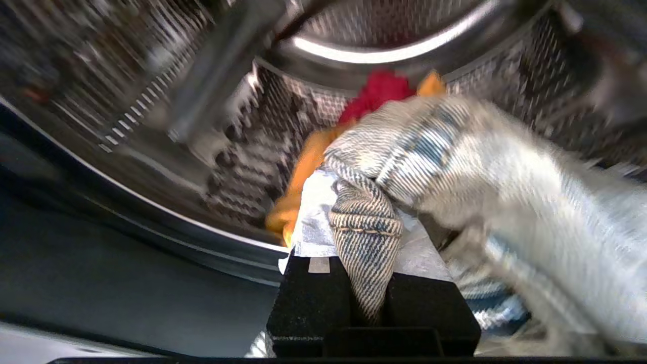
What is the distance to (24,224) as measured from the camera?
0.626ft

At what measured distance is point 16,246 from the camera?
18.5cm

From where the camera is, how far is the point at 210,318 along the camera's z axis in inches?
9.03

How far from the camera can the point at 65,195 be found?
213 millimetres

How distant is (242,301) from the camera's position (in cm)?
24.1

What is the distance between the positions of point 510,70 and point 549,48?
0.177 ft

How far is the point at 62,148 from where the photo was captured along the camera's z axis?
220 millimetres

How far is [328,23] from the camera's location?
0.584 metres

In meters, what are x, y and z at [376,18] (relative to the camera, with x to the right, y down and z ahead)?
(0.093, -0.292, 0.576)

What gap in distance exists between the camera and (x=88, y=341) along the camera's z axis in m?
0.193

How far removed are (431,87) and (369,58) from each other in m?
0.298

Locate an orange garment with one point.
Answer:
[303,166]

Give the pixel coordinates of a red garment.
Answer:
(376, 91)

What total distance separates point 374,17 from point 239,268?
1.663 feet

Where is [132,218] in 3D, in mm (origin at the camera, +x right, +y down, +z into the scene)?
(-141, 26, 237)

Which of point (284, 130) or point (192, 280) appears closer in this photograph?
point (192, 280)

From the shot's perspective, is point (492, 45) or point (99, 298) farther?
point (492, 45)

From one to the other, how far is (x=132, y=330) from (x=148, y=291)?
25 millimetres
